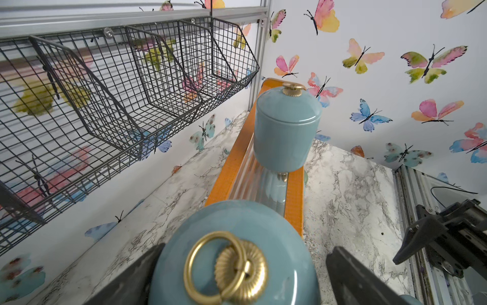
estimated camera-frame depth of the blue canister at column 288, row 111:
18.1 centimetres
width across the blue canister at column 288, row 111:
7.1 centimetres
